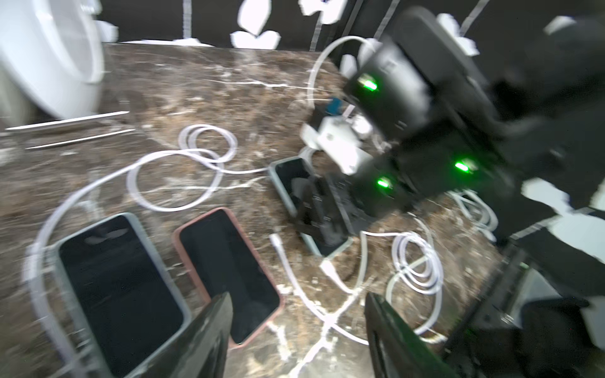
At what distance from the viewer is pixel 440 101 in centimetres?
13.1

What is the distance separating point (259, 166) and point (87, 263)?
242 millimetres

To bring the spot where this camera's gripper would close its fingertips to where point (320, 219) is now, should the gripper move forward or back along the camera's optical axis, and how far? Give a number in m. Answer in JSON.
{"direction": "forward", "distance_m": 0.122}

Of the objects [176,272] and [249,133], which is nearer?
[176,272]

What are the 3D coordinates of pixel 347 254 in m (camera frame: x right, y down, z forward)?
(0.081, 0.107, 0.338)

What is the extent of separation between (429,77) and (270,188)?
270 mm

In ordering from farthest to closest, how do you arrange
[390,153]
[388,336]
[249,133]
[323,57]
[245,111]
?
[323,57]
[245,111]
[249,133]
[390,153]
[388,336]

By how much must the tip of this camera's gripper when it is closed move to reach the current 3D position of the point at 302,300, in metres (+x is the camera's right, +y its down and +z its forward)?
(0.006, 0.095, 0.184)

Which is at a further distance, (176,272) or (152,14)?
(152,14)

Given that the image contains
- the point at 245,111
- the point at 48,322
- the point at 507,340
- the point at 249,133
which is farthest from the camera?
the point at 245,111

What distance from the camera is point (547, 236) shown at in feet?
1.49

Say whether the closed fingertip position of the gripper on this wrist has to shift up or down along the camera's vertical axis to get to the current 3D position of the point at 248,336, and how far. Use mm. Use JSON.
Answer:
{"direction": "down", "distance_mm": 110}

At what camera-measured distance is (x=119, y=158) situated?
30.2cm

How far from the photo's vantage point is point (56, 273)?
21.7 cm

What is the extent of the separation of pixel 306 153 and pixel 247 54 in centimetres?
33.5

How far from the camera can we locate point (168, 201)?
0.29 m

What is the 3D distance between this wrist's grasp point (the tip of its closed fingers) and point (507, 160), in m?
0.13

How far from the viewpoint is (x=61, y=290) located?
21.2 cm

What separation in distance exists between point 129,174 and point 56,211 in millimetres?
80

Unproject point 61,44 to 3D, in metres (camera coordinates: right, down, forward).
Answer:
(-0.258, -0.142, 0.232)

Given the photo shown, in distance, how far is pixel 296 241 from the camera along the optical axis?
0.32m

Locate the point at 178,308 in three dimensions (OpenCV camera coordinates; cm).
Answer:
(-12.7, 12.6, 22.7)

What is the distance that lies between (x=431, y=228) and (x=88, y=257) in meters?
0.54

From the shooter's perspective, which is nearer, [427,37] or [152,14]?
[427,37]

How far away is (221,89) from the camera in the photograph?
0.45m

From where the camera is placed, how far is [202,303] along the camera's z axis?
0.801 ft

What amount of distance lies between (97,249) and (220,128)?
239mm
